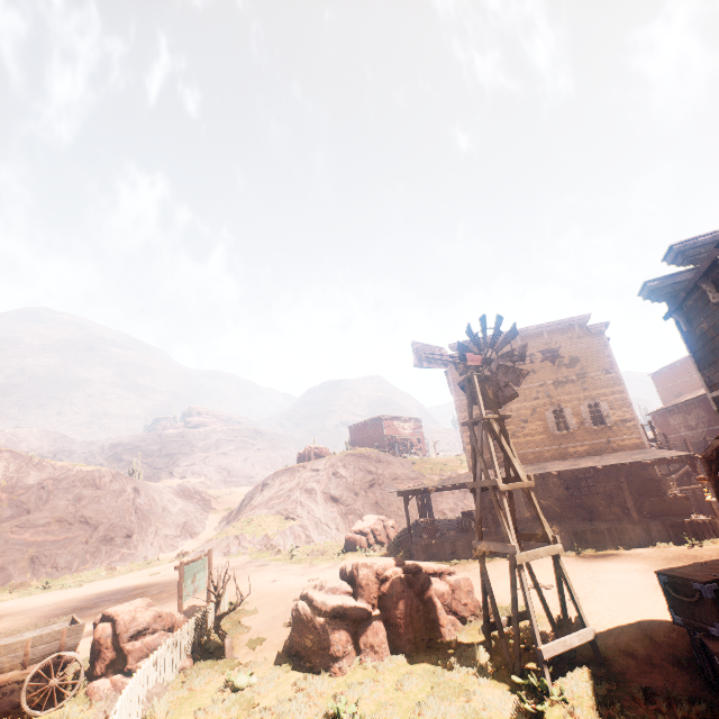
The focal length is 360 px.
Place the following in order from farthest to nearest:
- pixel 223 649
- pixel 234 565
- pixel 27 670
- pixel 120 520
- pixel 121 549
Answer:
pixel 120 520 > pixel 121 549 > pixel 234 565 > pixel 223 649 > pixel 27 670

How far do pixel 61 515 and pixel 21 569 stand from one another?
5158 mm

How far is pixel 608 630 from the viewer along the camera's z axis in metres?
8.53

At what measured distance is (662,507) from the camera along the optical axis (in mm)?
17922

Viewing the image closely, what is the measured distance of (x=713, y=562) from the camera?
7.27m

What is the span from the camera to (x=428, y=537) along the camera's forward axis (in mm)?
20656

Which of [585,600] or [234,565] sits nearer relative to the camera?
[585,600]

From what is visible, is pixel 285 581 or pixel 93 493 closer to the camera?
pixel 285 581

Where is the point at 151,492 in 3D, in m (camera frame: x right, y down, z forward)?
(-25.07, 16.02, 43.25)

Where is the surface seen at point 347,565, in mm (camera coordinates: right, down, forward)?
(-354, 6182, 10781)

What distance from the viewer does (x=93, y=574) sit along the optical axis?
29.1 m

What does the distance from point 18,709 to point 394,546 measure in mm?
17090

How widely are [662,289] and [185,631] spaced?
15.9 m

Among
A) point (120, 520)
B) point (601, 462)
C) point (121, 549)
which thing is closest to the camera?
point (601, 462)

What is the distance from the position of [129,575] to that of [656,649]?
1283 inches

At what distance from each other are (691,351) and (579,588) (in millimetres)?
8609

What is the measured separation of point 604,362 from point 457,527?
1376 cm

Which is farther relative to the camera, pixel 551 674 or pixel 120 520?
pixel 120 520

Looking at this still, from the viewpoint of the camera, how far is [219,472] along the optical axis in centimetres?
6538

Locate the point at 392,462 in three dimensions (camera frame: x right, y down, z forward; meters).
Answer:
(3.58, 11.10, 38.81)

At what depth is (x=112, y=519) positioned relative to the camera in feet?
114

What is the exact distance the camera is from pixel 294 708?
713 centimetres

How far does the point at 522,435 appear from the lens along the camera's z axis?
74.3 feet
